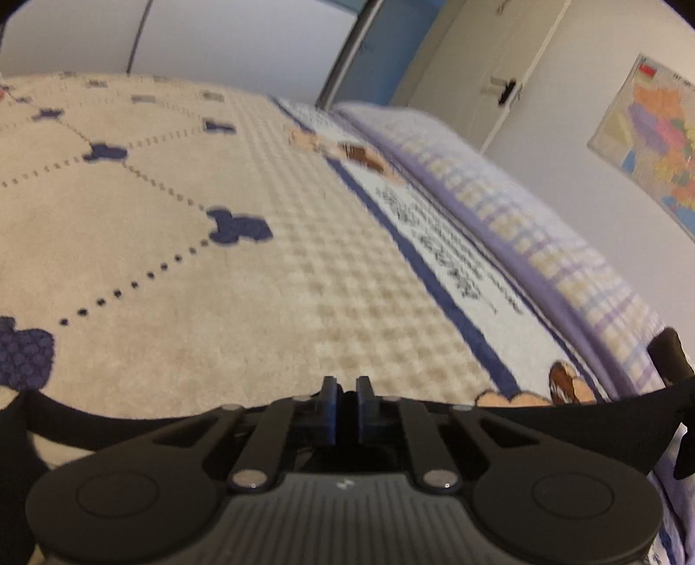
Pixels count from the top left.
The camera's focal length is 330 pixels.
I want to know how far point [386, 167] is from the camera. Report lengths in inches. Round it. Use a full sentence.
Point [386, 167] sits 25 in from the camera.
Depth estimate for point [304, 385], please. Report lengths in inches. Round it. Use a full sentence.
By my estimate, point [304, 385] is 7 in from the camera.
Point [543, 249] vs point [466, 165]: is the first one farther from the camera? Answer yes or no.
No.
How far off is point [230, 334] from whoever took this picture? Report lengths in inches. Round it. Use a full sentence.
The z-distance from the camera to point [230, 334] is 7 in.
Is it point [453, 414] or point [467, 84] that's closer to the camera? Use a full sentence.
In the depth comparison of point [453, 414] and point [467, 84], the closer one is point [453, 414].
